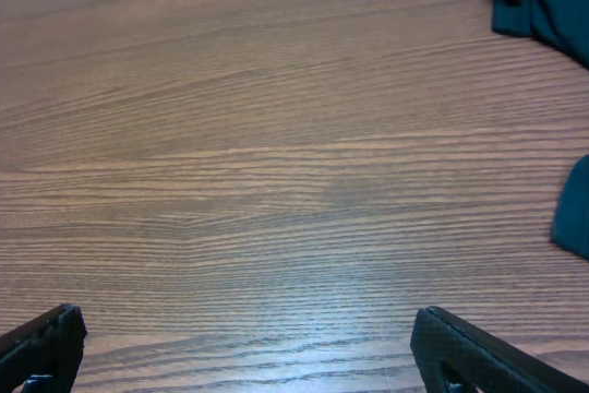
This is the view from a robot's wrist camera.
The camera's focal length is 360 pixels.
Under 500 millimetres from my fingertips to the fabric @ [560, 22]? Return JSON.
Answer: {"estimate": true}
